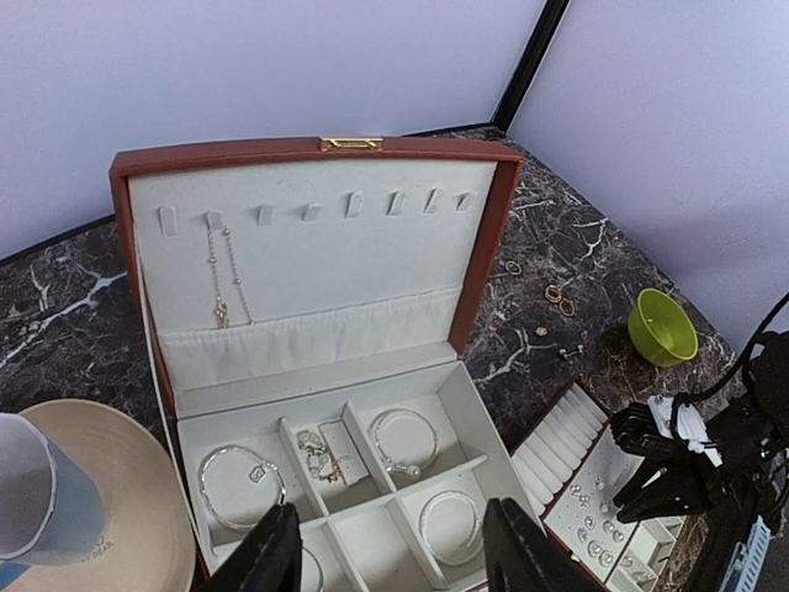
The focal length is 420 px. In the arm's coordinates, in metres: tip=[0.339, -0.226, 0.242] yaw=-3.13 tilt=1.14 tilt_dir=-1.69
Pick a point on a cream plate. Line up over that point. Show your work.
Cream plate: at (143, 554)
Where the gripper would land: (310, 571)
Error right in the image ≈ -0.121 m
Error up in the image ≈ -0.008 m (as if seen from straight overhead; perspective puts the point's pixel above the landing spot)
Image right, in the arm's axes = (cos(yaw), sin(yaw)) = (cos(-3.13), sin(-3.13)) = (-1.000, -0.012)
Image up, in the arm's axes = (-sin(yaw), cos(yaw)) = (0.012, -1.000)
Move = error right · image right + error up · image up = -0.121 · (-1.000, -0.012) + (-0.008) · (0.012, -1.000) = (0.121, 0.009) m
Target = tip + move = (0.339, -0.226) + (0.121, 0.009) = (0.460, -0.217) m
Distance to move = √(0.121² + 0.009²) = 0.121 m
Lined up before the move (within 0.02 m)? 0.121 ≥ 0.02, so no
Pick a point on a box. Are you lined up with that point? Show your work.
Box: at (308, 271)
Where the gripper would land: (310, 571)
Error right in the image ≈ -0.026 m
Error up in the image ≈ 0.158 m
Image right, in the arm's axes = (cos(yaw), sin(yaw)) = (cos(-3.13), sin(-3.13)) = (-1.000, -0.012)
Image up, in the arm's axes = (-sin(yaw), cos(yaw)) = (0.012, -1.000)
Move = error right · image right + error up · image up = -0.026 · (-1.000, -0.012) + 0.158 · (0.012, -1.000) = (0.028, -0.158) m
Target = tip + move = (0.339, -0.226) + (0.028, -0.158) = (0.367, -0.384) m
Distance to move = √(0.028² + (-0.158)²) = 0.160 m
Lined up (within 0.02 m)? 0.160 ≥ 0.02, so no
